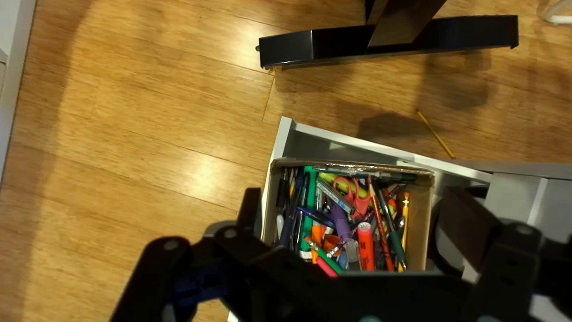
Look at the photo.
### I want to know how far the purple marker seen at x=341, y=223 is from the dark pens seen at x=291, y=219. Give it in cm. Leave out the unit.
7

### I want to know how far the red highlighter seen at x=365, y=247 is from the red pencil seen at x=381, y=227. Give it in cm. Leave out the unit.
4

### I want to know how far the cardboard box seen at x=420, y=233 is from the spot at pixel x=508, y=297. Give it in cm. Leave out the unit.
36

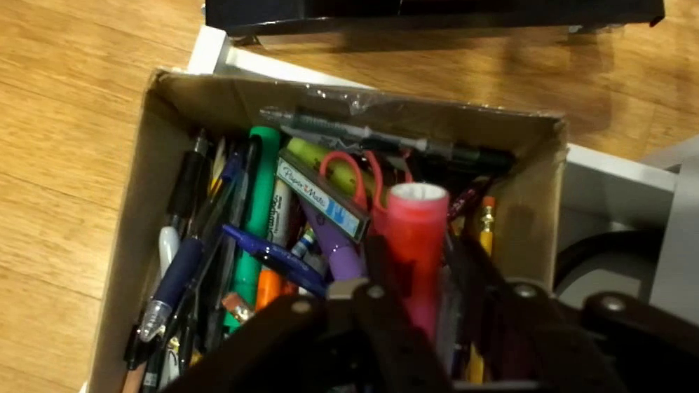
### I want to know how far the red-pink marker seen at x=417, y=215 is from the cardboard box seen at x=116, y=267. Give it in cm. Leave out the unit.
15

### I want to know how far the spot at pixel x=59, y=97 is from the spot at pixel x=596, y=262. Give it in cm. Leave out the unit.
81

### I want to know how far the spot at pixel x=36, y=148 is from the spot at pixel x=337, y=36. Give it in cm. Leave out the unit.
51

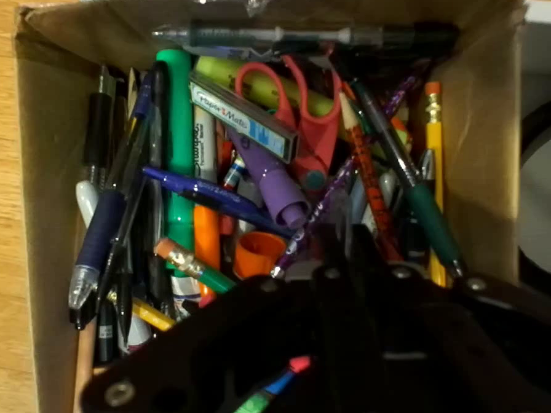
### I want to know how far the purple marker seen at x=269, y=178 is from the yellow-green marker seen at x=222, y=69. Give it in cm. Leave out the unit.
6

### I want to know how far the thick green marker seen at x=179, y=123 is from the dark green grip seen at x=432, y=219. Give it in cm. Leave out the unit.
13

### I want to know how far the small Paper Mate case seen at x=240, y=117 is from the white marker seen at x=203, y=145. Give it in cm. Leave out the unit.
3

